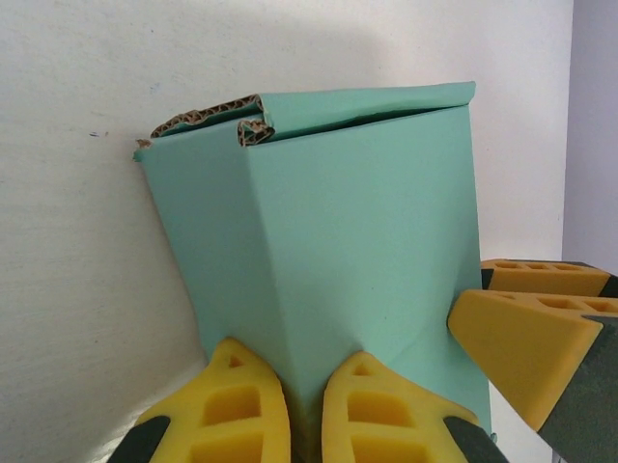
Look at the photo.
What's the distance from the claw tips to the paper box at (328, 242) (inches)?
Answer:
1.5
